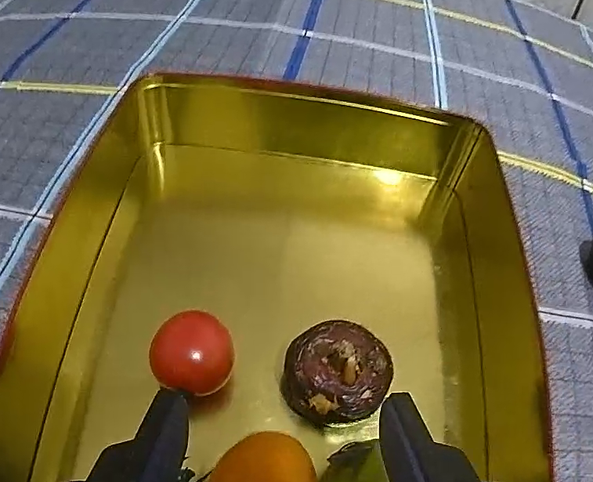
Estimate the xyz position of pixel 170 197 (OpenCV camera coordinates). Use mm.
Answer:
(-62, -22, 232)

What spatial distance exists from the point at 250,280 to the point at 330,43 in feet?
0.728

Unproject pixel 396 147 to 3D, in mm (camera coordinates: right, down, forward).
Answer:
(52, -49, 244)

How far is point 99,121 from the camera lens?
269 mm

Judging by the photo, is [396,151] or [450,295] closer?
[450,295]

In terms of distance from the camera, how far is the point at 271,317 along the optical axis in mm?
199

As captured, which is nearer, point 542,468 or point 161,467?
point 161,467

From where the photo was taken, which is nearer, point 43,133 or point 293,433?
point 293,433

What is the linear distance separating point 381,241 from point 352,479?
0.400 ft

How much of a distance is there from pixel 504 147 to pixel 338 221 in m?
0.140

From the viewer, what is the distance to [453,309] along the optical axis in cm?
21.1

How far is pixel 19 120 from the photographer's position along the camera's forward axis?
10.48 inches

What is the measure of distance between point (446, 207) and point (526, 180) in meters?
0.071

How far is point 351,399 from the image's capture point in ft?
0.526

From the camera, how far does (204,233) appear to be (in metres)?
0.221

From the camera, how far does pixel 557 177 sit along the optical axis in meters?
0.282

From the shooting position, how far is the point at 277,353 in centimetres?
19.0
